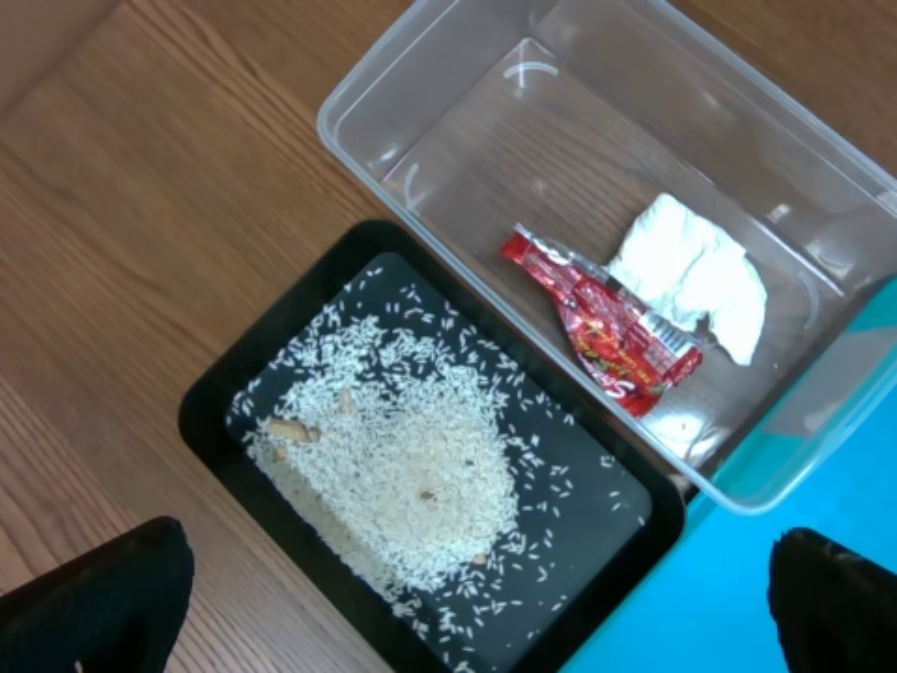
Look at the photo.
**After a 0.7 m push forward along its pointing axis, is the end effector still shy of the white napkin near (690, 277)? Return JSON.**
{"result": false}

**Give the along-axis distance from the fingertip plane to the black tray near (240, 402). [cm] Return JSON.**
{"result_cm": 27.9}

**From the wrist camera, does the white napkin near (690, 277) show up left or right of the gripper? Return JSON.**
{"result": "right"}

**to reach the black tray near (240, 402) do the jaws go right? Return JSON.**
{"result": false}

